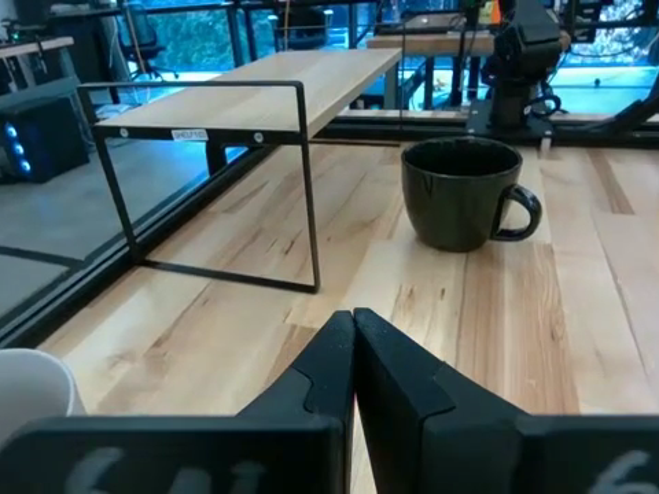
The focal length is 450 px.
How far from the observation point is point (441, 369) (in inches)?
2.88

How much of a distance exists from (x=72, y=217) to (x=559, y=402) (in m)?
2.914

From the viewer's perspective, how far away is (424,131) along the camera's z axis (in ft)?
2.433

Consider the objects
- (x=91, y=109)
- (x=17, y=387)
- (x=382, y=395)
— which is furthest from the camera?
(x=91, y=109)

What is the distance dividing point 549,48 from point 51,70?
3.891 meters

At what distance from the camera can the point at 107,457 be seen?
3.5 centimetres

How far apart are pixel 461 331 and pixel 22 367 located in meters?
0.291

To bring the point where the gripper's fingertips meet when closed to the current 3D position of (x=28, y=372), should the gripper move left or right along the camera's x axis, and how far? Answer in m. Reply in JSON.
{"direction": "left", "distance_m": 0.158}

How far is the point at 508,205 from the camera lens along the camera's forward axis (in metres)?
0.425

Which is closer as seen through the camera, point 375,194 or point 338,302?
point 338,302

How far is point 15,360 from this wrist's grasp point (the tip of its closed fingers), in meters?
0.198

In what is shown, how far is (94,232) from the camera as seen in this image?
2.442 metres

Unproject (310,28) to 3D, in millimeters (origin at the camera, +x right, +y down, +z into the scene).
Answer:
(-170, -1946, 3954)

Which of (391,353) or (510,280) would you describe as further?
(510,280)

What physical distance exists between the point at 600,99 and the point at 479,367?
152.39 inches

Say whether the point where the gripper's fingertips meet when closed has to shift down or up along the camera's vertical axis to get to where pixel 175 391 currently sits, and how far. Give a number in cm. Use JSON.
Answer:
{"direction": "down", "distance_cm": 8.3}

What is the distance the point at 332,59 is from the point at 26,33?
3.669 meters

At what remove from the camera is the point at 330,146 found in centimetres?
75.5

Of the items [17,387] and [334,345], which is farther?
[17,387]

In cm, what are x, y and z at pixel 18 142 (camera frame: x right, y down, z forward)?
(-215.9, -72.9, 296.8)

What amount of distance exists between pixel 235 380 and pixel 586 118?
706 mm

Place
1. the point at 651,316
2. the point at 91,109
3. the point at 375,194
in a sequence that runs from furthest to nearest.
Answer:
the point at 375,194 → the point at 91,109 → the point at 651,316

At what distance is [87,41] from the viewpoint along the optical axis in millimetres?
3678

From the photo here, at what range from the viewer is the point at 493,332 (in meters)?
0.347

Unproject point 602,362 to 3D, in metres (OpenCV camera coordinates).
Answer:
(0.189, 0.081, 0.315)

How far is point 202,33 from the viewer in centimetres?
403.3

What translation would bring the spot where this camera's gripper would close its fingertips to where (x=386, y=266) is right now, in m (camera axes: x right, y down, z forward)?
(0.049, -0.001, 0.322)
